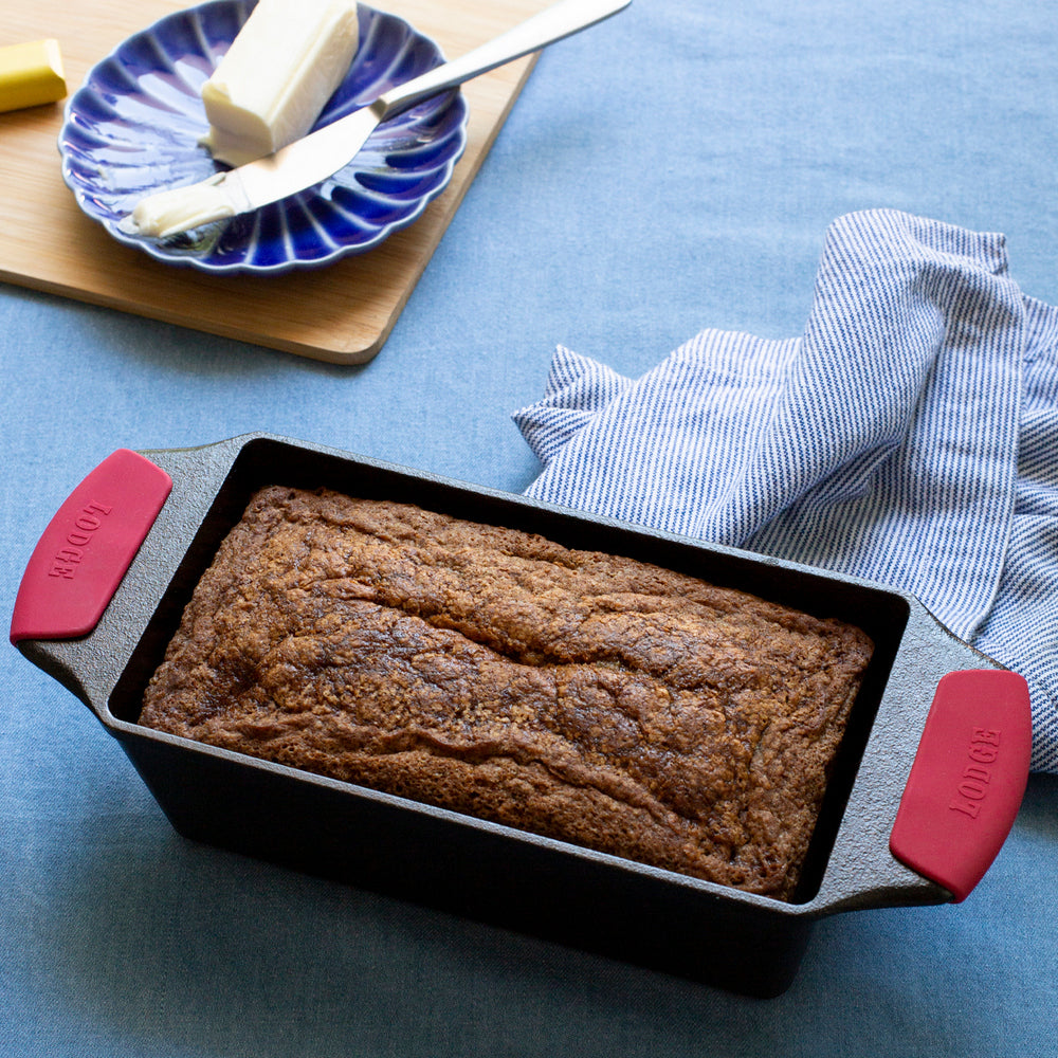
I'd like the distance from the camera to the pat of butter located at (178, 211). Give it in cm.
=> around 71.8 centimetres
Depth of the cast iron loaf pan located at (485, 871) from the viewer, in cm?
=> around 54.0 centimetres
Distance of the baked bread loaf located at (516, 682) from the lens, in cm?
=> around 54.6 centimetres
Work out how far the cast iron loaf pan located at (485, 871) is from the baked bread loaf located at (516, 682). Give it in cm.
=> around 5.8 centimetres
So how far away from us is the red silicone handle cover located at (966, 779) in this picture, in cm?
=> around 52.0 centimetres
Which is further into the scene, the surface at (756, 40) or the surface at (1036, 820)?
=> the surface at (756, 40)
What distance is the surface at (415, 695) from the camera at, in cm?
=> around 54.2 centimetres
